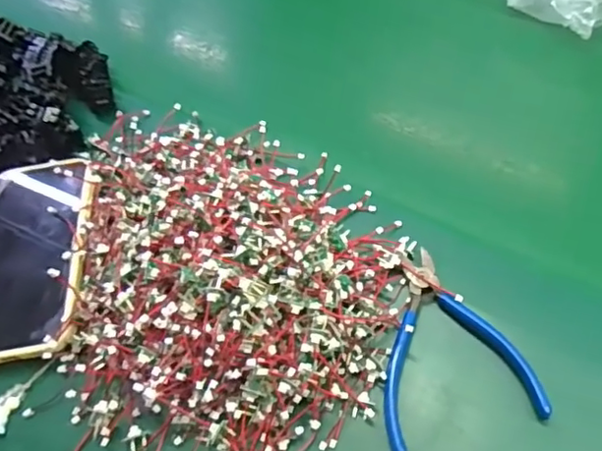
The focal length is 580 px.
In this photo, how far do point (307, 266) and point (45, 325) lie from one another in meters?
0.184

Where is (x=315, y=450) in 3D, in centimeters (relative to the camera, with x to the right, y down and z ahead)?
(0.9, 14.0, 35.5)

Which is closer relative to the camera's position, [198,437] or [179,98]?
[198,437]

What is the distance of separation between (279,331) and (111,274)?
0.135 meters

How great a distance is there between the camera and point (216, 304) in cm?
37.4

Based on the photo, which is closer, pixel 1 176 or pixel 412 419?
pixel 412 419

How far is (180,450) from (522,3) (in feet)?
1.744

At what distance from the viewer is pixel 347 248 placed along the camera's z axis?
409 mm

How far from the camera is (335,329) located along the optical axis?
0.372m

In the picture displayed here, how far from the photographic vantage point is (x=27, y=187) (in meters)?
0.494

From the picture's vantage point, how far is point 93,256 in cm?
44.1

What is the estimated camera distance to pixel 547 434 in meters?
0.341

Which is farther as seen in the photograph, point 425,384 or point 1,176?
point 1,176

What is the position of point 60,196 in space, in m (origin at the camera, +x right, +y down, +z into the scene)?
(-0.185, -0.022, 0.488)

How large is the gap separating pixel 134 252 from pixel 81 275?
4.5cm

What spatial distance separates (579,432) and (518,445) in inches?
1.56

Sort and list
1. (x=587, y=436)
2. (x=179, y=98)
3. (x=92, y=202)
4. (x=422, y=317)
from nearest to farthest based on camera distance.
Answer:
(x=587, y=436)
(x=422, y=317)
(x=92, y=202)
(x=179, y=98)

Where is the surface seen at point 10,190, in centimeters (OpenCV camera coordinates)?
(-22.7, -2.6, 50.0)

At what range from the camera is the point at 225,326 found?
0.372 meters

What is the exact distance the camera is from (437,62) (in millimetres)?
1036

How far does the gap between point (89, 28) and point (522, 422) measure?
3.803 feet

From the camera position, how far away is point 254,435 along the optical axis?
1.171ft

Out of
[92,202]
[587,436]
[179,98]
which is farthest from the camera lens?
[179,98]
